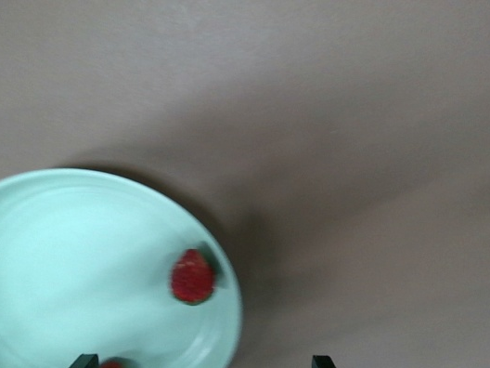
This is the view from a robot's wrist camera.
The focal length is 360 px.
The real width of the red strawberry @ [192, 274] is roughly 3 centimeters.
